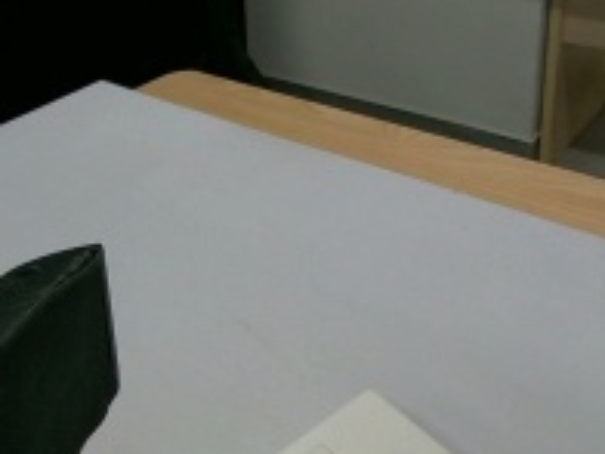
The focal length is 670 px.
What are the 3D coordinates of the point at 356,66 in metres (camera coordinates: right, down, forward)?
(0.145, -0.421, 1.755)

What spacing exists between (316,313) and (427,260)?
75 millimetres

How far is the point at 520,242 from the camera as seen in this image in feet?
1.29

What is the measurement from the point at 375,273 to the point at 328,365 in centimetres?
7.6

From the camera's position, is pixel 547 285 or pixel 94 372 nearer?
pixel 94 372

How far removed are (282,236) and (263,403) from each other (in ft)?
0.44

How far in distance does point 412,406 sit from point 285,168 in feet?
0.79

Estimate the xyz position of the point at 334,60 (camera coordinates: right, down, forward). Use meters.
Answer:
(0.091, -0.445, 1.791)

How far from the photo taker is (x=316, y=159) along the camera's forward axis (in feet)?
1.66

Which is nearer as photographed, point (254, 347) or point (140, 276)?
point (254, 347)

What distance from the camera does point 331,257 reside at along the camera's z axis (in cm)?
40.4

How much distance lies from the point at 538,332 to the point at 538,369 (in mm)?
26

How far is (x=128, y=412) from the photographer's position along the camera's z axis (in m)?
0.33

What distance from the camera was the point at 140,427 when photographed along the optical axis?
0.32 metres

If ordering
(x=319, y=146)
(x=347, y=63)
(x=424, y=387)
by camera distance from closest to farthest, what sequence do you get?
(x=424, y=387) → (x=319, y=146) → (x=347, y=63)

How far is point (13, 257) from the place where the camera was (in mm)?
445

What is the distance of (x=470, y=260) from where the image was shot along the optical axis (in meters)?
0.39

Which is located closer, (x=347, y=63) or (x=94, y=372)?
(x=94, y=372)

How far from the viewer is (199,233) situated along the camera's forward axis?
44.4 cm

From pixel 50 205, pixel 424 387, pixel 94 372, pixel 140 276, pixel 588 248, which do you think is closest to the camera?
pixel 94 372

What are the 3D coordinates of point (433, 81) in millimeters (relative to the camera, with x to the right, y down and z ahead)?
(326, -358, 1634)

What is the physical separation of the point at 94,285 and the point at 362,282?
11.87 inches

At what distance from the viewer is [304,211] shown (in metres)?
0.45
